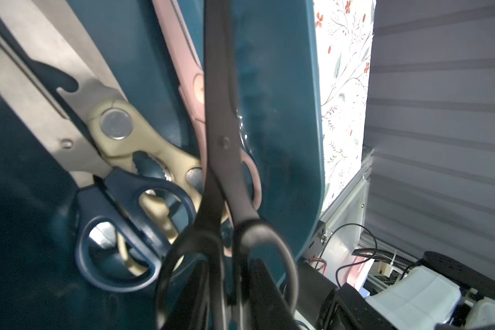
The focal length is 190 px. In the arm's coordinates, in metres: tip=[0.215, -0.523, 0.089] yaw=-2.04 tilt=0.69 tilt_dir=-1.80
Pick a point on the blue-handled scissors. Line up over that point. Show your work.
Blue-handled scissors: at (109, 194)
Spot straight below the gripper: (175, 212)
Offset right in the picture ~ -0.040 m
Offset up in the picture ~ 0.032 m
Picture right, in the arm's axes = (cos(yaw), sin(yaw)) = (cos(-2.04), sin(-2.04)) = (-0.452, -0.892)
Picture up, in the arm's axes = (-sin(yaw), cos(yaw)) = (0.892, -0.452)
Move = offset right * picture right + offset up * picture up = -0.040 * (-0.452, -0.892) + 0.032 * (0.892, -0.452) = (0.047, 0.021) m
New position = tip + move = (0.215, -0.523) + (0.047, 0.021) = (0.262, -0.502) m
Distance to move = sqrt(0.047**2 + 0.021**2) = 0.051 m
Lined up to begin with (within 0.02 m)? 0.051 >= 0.02, so no
